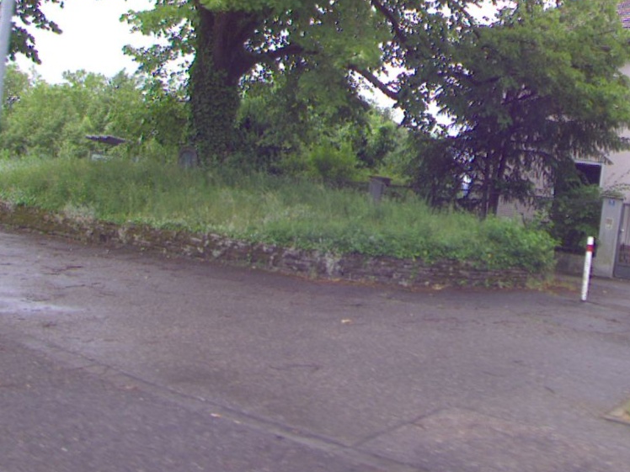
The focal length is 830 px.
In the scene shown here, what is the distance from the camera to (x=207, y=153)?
17992 millimetres

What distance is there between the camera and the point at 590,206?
63.0ft

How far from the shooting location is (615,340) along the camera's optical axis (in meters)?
9.38

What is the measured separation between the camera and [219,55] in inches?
679

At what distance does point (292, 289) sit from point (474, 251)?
2.93m

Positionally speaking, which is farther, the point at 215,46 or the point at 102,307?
the point at 215,46

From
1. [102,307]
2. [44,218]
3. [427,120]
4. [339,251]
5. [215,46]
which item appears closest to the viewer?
[102,307]

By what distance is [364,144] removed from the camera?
92.0ft

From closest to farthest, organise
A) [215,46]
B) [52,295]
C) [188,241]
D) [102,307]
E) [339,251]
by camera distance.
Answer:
1. [102,307]
2. [52,295]
3. [339,251]
4. [188,241]
5. [215,46]

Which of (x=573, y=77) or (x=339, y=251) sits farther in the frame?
(x=573, y=77)

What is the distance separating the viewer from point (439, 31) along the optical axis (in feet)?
64.7

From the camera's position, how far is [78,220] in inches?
561

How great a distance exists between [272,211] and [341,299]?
322 centimetres

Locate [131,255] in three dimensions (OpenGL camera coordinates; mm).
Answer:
(-2756, -272, -13071)

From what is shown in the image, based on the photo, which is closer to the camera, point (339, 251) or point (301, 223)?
point (339, 251)

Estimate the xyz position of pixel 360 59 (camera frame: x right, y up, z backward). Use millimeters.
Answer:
(545, 1988, -9613)

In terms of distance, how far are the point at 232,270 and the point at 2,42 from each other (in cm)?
470

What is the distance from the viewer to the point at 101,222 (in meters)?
13.9

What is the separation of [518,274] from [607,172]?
13913 mm

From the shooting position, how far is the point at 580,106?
59.5 feet

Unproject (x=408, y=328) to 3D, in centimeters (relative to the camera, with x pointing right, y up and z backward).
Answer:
(100, -93, -874)

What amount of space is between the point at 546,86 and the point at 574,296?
20.8ft

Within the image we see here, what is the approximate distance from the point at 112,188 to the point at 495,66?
332 inches
